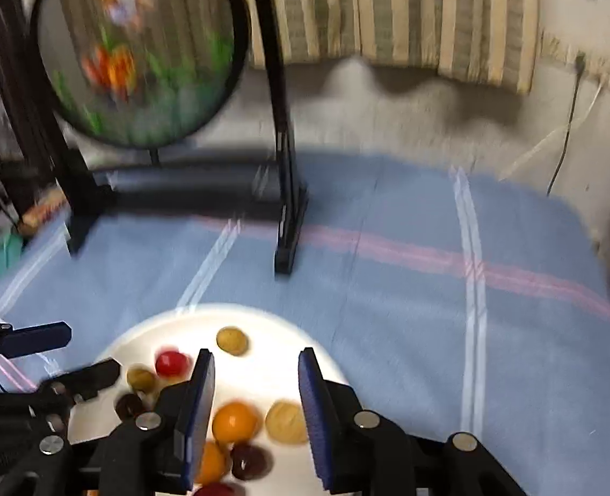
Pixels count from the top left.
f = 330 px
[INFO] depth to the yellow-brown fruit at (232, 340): 28.2 cm
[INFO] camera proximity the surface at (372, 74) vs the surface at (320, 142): the surface at (372, 74)
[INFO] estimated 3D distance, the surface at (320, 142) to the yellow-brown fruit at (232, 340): 89.8 cm
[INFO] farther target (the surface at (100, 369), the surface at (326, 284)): the surface at (326, 284)
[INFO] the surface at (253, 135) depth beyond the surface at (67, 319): 74.1 cm
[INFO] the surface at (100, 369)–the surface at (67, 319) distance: 25.9 cm
